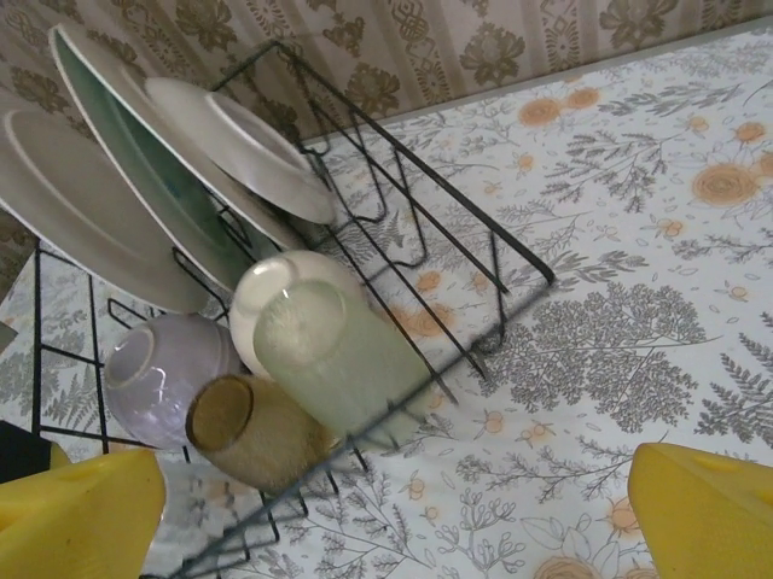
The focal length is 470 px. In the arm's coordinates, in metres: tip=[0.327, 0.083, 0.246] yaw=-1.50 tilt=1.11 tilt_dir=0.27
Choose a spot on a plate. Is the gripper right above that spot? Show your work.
Plate: at (243, 145)
Where the gripper would land: (549, 570)
Error right in the picture ~ -0.135 m
Error up in the picture ~ 0.250 m
Picture right, in the arm's axes = (cos(yaw), sin(yaw)) = (cos(-1.50), sin(-1.50)) = (0.071, -0.997)
Picture up, in the arm's axes = (-sin(yaw), cos(yaw)) = (0.997, 0.071)
Move = error right * picture right + error up * picture up = -0.135 * (0.071, -0.997) + 0.250 * (0.997, 0.071) = (0.240, 0.152) m
New position = tip + move = (0.327, 0.083) + (0.240, 0.152) = (0.567, 0.235) m
Distance to move = sqrt(0.240**2 + 0.152**2) = 0.284 m
Lined up (within 0.02 m)? 0.284 >= 0.02, so no
